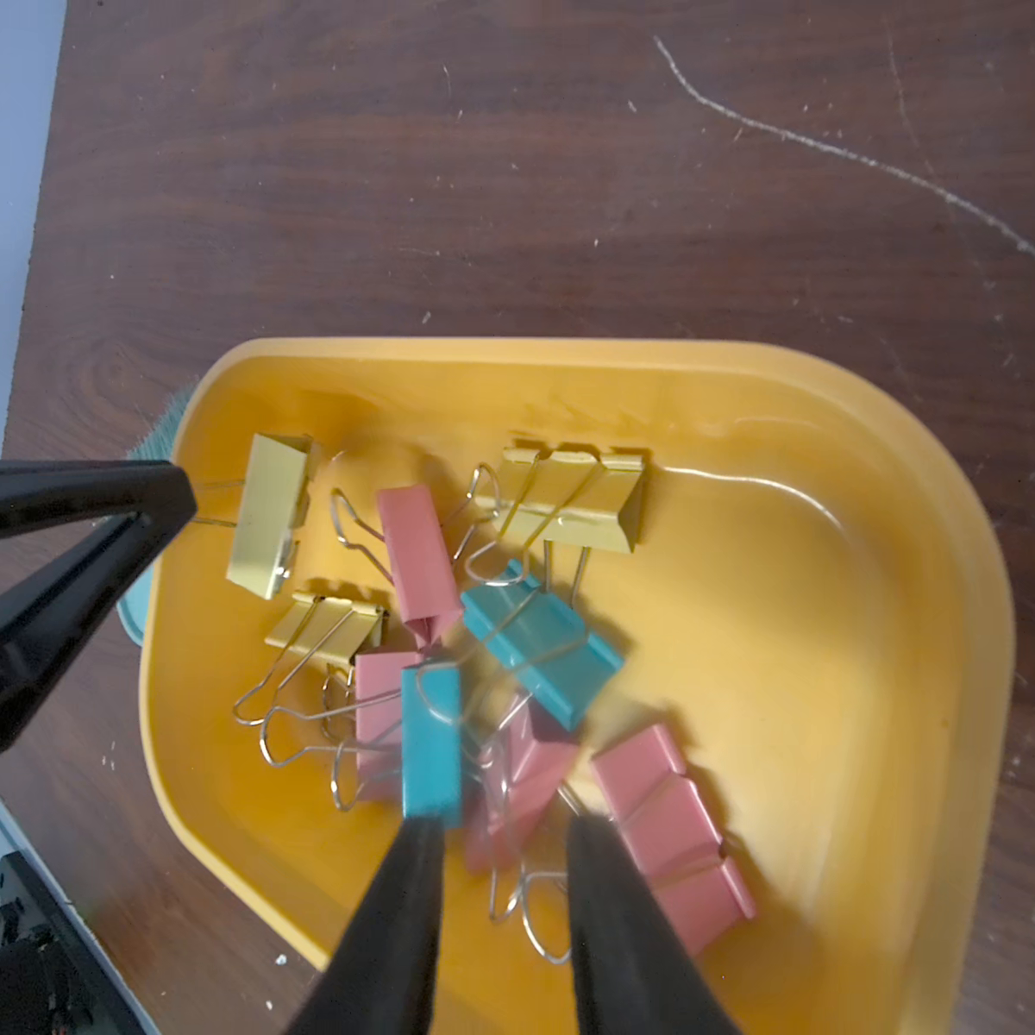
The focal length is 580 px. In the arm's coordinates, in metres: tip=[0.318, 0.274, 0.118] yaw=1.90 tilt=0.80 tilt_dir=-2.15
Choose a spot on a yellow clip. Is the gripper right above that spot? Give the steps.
Yellow clip: at (581, 486)
Going straight down, the gripper lands at: (643, 747)
Error right in the image ≈ -0.017 m
Error up in the image ≈ 0.074 m
Image right, in the arm's axes = (cos(yaw), sin(yaw)) = (cos(1.90), sin(1.90)) = (-0.323, 0.946)
Image up, in the arm's axes = (-sin(yaw), cos(yaw)) = (-0.946, -0.323)
Move = error right × image right + error up × image up = -0.017 × (-0.323, 0.946) + 0.074 × (-0.946, -0.323) = (-0.065, -0.040) m
Goal = tip + move = (0.318, 0.274) + (-0.065, -0.040) = (0.253, 0.234) m
Distance to move = √((-0.065)² + (-0.040)²) = 0.076 m
Lined up (within 0.02 m)? 0.076 ≥ 0.02, so no
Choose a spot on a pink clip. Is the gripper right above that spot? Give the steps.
Pink clip: at (420, 562)
Going straight down, the gripper lands at: (643, 747)
Error right in the image ≈ -0.079 m
Error up in the image ≈ 0.053 m
Image right, in the arm's axes = (cos(yaw), sin(yaw)) = (cos(1.90), sin(1.90)) = (-0.323, 0.946)
Image up, in the arm's axes = (-sin(yaw), cos(yaw)) = (-0.946, -0.323)
Move = error right × image right + error up × image up = -0.079 × (-0.323, 0.946) + 0.053 × (-0.946, -0.323) = (-0.025, -0.092) m
Goal = tip + move = (0.318, 0.274) + (-0.025, -0.092) = (0.293, 0.182) m
Distance to move = √((-0.025)² + (-0.092)²) = 0.095 m
Lined up (within 0.02 m)? 0.095 ≥ 0.02, so no
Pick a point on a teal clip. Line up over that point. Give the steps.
Teal clip: at (535, 634)
Going straight down, the gripper lands at: (643, 747)
Error right in the image ≈ -0.033 m
Error up in the image ≈ 0.030 m
Image right, in the arm's axes = (cos(yaw), sin(yaw)) = (cos(1.90), sin(1.90)) = (-0.323, 0.946)
Image up, in the arm's axes = (-sin(yaw), cos(yaw)) = (-0.946, -0.323)
Move = error right × image right + error up × image up = -0.033 × (-0.323, 0.946) + 0.030 × (-0.946, -0.323) = (-0.018, -0.041) m
Goal = tip + move = (0.318, 0.274) + (-0.018, -0.041) = (0.300, 0.233) m
Distance to move = √((-0.018)² + (-0.041)²) = 0.045 m
Lined up before the move (within 0.02 m)? 0.045 ≥ 0.02, so no
